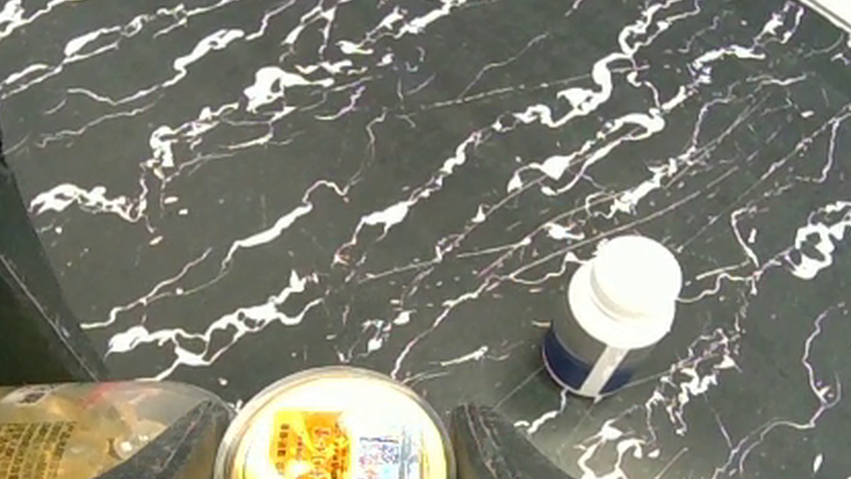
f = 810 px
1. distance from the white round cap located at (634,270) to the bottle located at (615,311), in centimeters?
It comes to 2.0 cm.
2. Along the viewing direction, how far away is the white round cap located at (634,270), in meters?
The depth is 0.359 m.
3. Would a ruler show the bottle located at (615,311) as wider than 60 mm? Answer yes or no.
No
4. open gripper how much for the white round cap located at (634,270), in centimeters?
Probably around 4.0 cm.
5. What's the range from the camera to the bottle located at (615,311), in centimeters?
Around 35.8 cm.
